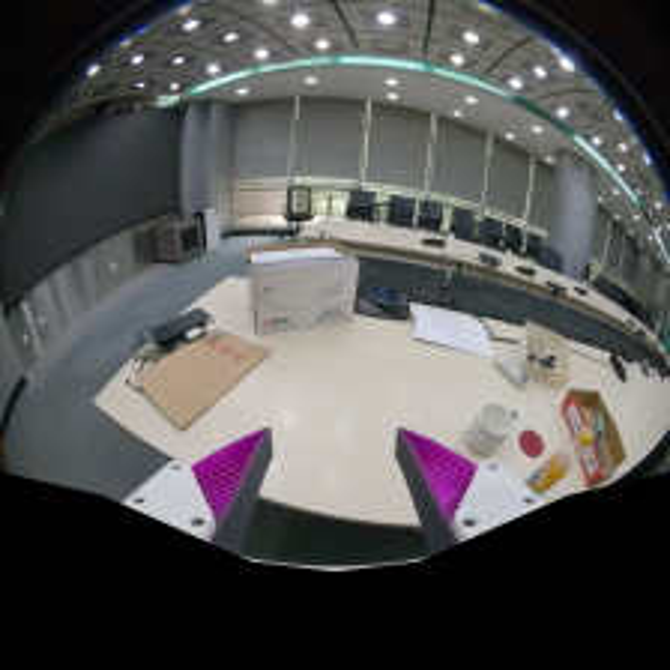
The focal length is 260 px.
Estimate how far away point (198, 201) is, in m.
3.79
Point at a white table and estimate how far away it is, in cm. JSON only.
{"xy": [345, 390], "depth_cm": 62.8}
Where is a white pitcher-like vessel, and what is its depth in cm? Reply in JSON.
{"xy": [542, 357], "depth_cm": 65.1}
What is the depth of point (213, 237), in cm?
389.0
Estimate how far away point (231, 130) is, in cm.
366.7
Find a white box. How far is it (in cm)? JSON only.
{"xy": [303, 288], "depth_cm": 74.7}
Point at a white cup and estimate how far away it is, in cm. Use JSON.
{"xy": [489, 432], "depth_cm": 43.5}
